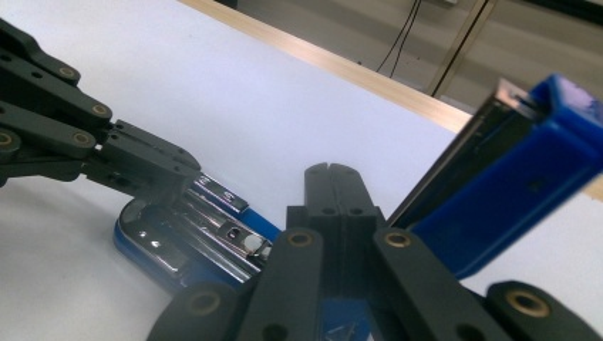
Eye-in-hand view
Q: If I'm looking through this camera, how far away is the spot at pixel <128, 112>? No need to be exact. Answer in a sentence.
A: The camera sees the spot at pixel <128, 112> at a depth of 0.23 m.
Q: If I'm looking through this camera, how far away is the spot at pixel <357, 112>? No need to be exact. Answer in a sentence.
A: The camera sees the spot at pixel <357, 112> at a depth of 0.29 m.
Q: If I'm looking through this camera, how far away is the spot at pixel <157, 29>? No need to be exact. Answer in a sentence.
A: The camera sees the spot at pixel <157, 29> at a depth of 0.33 m.
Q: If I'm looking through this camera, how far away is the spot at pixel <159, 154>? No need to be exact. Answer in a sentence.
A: The camera sees the spot at pixel <159, 154> at a depth of 0.13 m.
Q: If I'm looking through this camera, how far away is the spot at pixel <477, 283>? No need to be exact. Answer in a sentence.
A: The camera sees the spot at pixel <477, 283> at a depth of 0.18 m.
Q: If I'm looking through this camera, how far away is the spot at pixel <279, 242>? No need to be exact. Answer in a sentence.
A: The camera sees the spot at pixel <279, 242> at a depth of 0.07 m.
